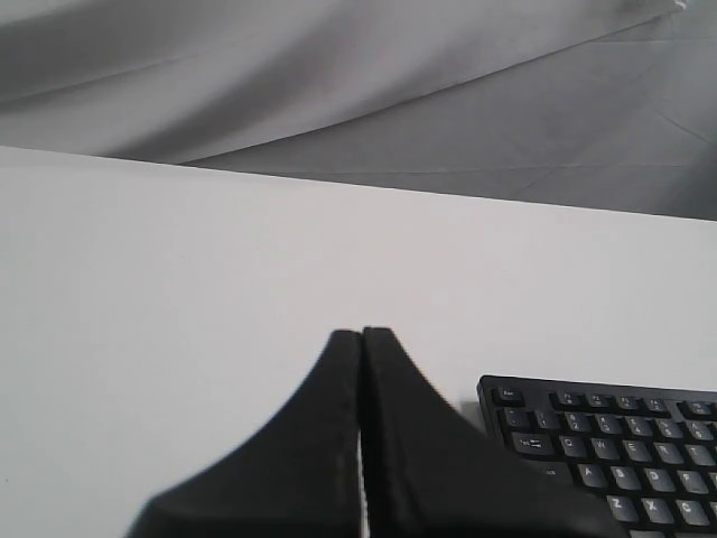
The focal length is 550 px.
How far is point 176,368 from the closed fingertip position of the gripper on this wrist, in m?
0.290

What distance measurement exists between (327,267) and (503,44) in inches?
23.70

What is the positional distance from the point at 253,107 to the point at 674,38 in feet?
2.314

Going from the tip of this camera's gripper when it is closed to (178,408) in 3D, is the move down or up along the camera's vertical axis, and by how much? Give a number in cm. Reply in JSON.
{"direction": "down", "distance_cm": 7.1}

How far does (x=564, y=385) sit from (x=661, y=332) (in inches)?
6.28

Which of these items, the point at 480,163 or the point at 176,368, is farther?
the point at 480,163

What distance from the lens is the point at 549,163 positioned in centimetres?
103.2

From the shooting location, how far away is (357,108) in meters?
0.975

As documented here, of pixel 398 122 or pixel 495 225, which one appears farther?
pixel 398 122

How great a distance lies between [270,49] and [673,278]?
2.227 feet

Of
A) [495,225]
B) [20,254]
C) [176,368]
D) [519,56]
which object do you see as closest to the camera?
[176,368]

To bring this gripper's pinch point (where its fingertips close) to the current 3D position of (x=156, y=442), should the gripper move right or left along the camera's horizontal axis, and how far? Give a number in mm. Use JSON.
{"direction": "left", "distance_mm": 119}

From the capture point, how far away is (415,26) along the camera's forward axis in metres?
0.888

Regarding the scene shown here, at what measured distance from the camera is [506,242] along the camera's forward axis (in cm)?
55.1

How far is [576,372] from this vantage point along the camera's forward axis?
16.08 inches

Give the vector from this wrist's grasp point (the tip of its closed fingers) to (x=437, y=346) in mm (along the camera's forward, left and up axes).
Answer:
(300, -60, -46)

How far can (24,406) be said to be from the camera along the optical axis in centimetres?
33.9

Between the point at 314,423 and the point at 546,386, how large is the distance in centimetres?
31.2

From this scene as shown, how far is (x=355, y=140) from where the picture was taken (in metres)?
1.020

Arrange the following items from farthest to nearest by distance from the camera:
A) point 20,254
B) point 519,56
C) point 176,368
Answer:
point 519,56
point 20,254
point 176,368

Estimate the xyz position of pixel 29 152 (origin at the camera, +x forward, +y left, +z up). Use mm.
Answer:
(609, 357, 100)

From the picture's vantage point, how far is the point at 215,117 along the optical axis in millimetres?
974

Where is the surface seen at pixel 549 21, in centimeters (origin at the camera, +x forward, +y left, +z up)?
(88.6, -30.7, 35.4)

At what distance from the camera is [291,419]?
79 mm

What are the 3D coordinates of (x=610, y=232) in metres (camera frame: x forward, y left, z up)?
(0.584, -0.267, 0.012)

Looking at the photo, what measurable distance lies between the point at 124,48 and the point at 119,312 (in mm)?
616

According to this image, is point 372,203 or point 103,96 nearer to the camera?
point 372,203
